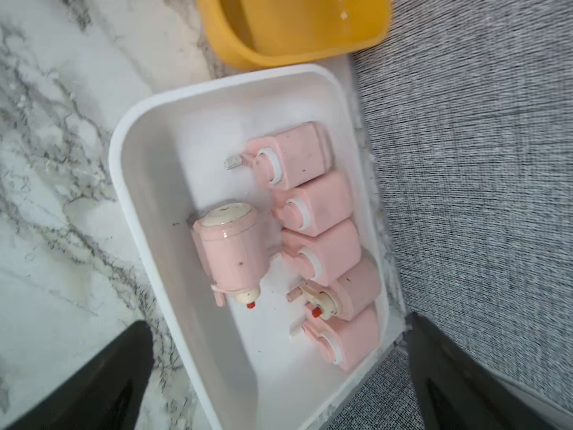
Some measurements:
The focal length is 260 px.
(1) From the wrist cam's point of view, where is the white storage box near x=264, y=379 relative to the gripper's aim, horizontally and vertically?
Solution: left: 0.9 in, down: 10.9 in
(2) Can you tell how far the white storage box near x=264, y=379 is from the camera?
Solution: 13.6 in
